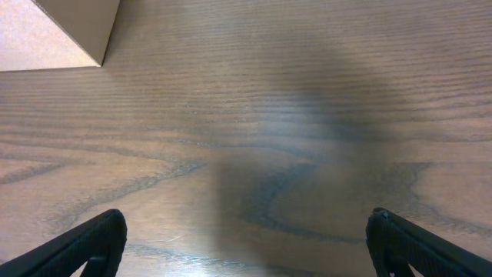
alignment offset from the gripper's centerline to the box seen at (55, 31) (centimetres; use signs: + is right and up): (-14.5, +6.7)
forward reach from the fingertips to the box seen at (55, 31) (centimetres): 13.3
